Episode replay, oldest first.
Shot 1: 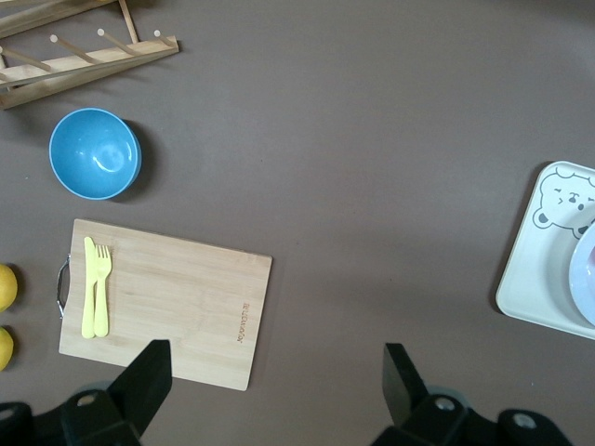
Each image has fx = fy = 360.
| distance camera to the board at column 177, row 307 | 23.6 inches |
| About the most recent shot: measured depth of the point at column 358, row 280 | 23.8 inches |
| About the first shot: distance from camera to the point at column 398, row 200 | 23.1 inches |
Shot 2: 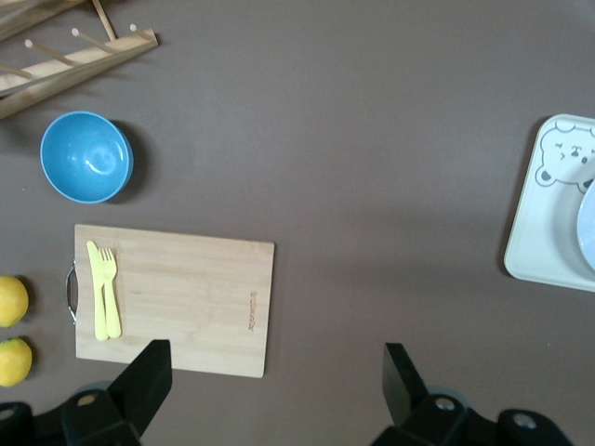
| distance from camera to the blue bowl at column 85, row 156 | 22.4 inches |
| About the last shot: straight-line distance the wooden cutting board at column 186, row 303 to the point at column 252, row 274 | 4.9 inches |
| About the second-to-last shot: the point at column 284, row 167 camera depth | 23.0 inches |
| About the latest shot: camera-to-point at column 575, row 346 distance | 24.2 inches |
